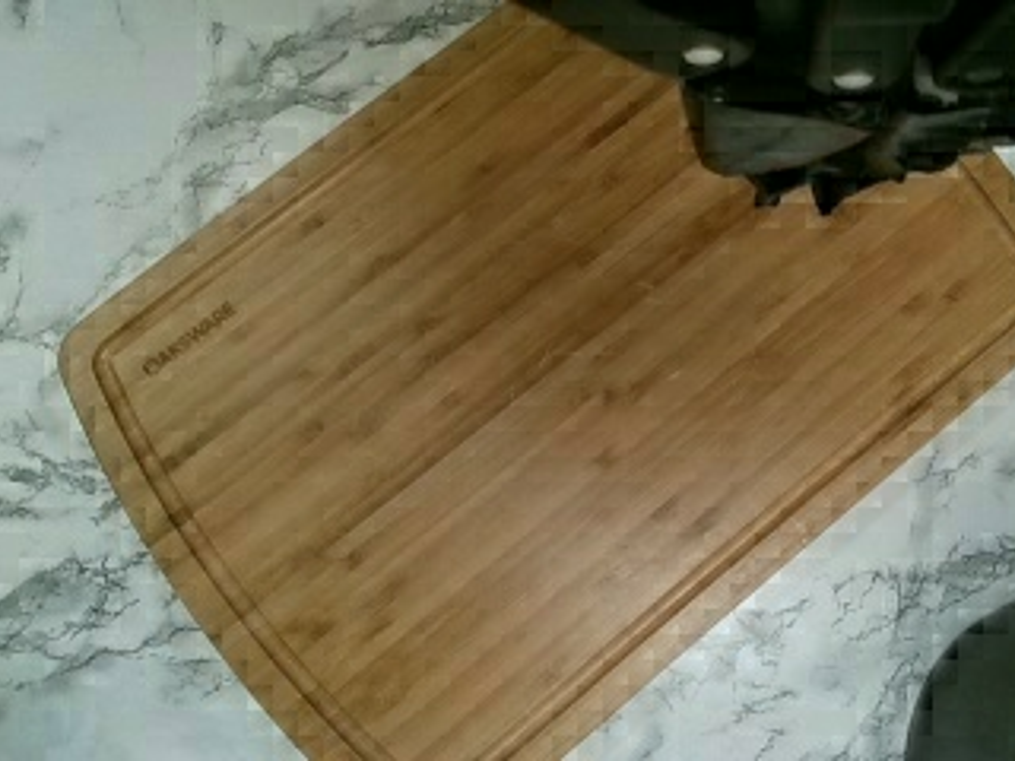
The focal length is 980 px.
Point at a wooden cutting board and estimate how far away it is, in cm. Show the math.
Position in the image: (547, 429)
Endpoints: (379, 100), (749, 592)
Apparent span = sqrt((749 - 379)**2 + (592 - 100)**2) = 616 px
Real span ~ 29.3 cm
Distance from the camera = focal length * real span / apparent span = 980 * 29.3 / 616 = 46.6 cm
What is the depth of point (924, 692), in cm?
43.9
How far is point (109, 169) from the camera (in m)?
0.486
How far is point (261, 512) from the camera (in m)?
0.445
